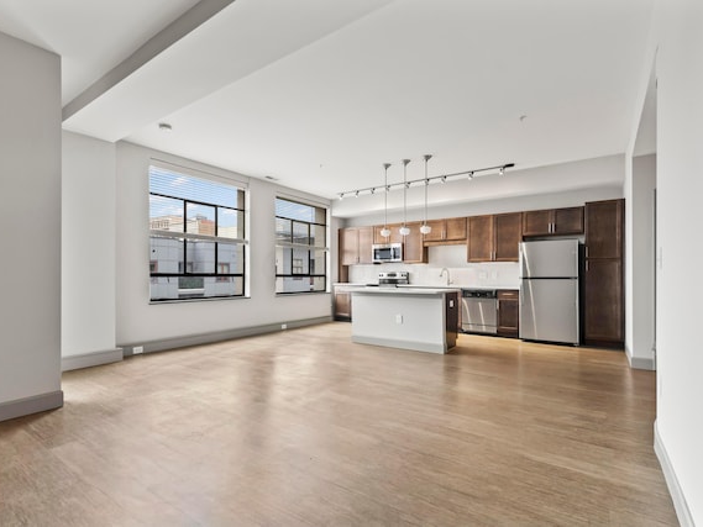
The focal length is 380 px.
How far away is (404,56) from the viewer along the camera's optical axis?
303 centimetres

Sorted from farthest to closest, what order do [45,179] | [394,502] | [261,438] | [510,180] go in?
[510,180] → [45,179] → [261,438] → [394,502]

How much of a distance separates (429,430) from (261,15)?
294 cm

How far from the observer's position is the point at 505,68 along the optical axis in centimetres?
323

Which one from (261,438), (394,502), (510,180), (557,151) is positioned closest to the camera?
(394,502)

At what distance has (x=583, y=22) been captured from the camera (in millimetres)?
2650

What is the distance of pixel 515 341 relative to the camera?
21.0 feet

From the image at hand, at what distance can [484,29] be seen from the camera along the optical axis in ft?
8.87

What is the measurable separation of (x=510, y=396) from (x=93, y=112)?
4.85m

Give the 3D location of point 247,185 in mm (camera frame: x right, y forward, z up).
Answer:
(-1859, 6709, 1391)

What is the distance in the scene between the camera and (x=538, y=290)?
6.27 meters

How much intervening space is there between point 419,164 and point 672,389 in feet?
15.6

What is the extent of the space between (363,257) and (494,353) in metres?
4.16

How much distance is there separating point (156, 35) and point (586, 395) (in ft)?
15.2

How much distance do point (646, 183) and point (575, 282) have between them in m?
1.98

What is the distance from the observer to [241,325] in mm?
6551

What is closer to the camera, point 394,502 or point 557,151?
point 394,502

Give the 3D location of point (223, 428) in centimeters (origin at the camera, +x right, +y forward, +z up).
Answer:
(-90, 263, -116)

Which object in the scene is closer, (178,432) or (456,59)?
(178,432)

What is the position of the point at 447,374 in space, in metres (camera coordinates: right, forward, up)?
(1.04, 4.14, -1.21)

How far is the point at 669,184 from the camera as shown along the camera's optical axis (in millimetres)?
2028

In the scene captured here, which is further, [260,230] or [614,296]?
[260,230]

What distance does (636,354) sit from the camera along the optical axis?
4.55 metres
